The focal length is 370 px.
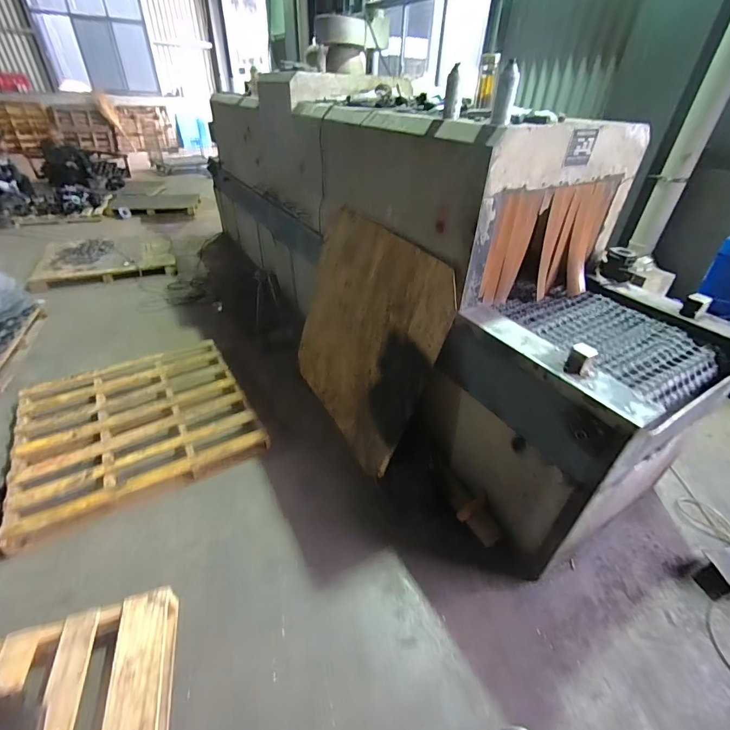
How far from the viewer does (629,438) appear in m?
1.012

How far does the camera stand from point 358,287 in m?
1.856

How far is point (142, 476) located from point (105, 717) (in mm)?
864

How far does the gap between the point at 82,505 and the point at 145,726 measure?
0.896 metres

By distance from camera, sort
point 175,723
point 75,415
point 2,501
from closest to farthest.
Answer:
point 175,723 < point 2,501 < point 75,415

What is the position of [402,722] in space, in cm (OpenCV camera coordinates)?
(11.3, 108.5, 112.8)

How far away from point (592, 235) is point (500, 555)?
56.22 inches

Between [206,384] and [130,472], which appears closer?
[130,472]

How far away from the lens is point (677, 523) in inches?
64.97

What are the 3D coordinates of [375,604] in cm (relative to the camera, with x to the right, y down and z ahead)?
(3.9, 88.5, 137.3)

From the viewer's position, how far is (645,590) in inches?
55.84

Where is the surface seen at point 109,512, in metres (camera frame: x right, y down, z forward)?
(-1.088, 0.630, 1.584)

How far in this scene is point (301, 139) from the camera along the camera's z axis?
2.101 metres

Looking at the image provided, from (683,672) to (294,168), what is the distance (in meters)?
2.830

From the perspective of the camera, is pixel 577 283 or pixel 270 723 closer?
pixel 270 723

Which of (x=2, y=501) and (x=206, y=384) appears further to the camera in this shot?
(x=206, y=384)

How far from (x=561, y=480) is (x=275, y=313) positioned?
6.480 ft

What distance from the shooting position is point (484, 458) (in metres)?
1.517

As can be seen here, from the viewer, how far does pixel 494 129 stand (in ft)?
3.688

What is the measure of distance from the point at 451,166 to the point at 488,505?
1316mm

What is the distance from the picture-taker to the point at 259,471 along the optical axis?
5.944 feet

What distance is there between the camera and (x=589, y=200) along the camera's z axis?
153.5cm

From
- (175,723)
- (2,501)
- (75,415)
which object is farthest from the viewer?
(75,415)
